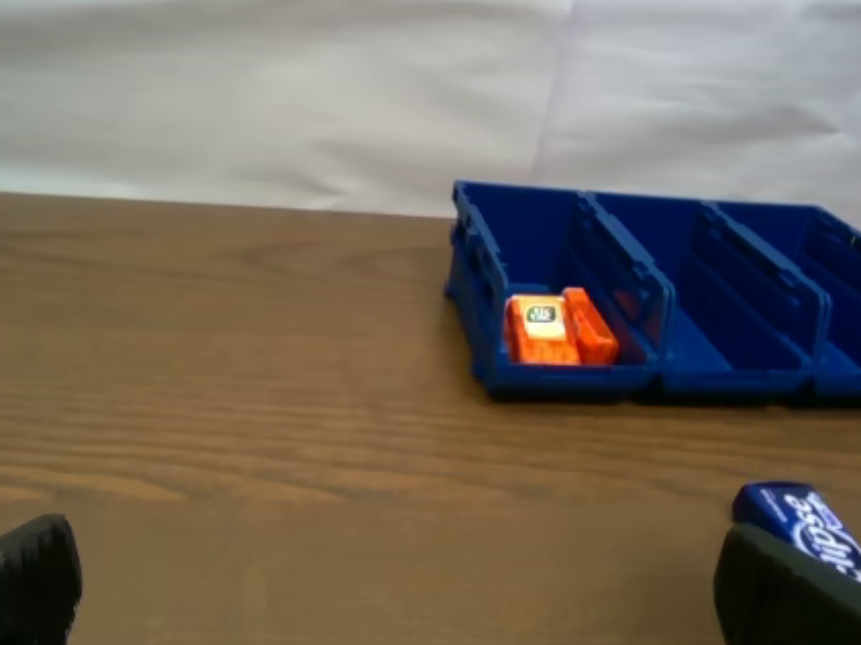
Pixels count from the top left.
the blue pack located at (817, 537) ahead of fingertips along the approach axis:
6.4in
the blue pack located at (817, 537) L-R distance from jaws:
7.3in to the right
fingertips to the orange candies located at (564, 331) along approach axis:
11.8in
the orange candies located at (564, 331) side relative to gripper (left/right):
Right
